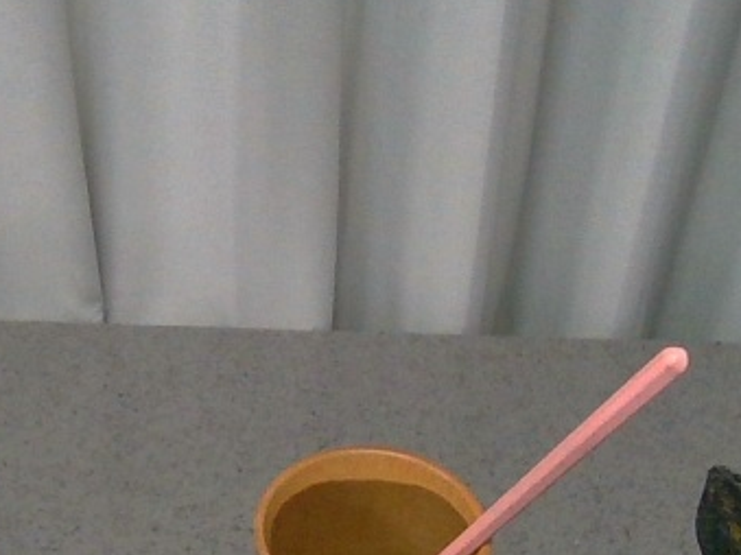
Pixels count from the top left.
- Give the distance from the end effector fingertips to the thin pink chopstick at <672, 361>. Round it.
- 18 centimeters.
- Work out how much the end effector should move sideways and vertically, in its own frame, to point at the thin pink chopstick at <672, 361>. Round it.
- 11 centimeters right, then 7 centimeters down.
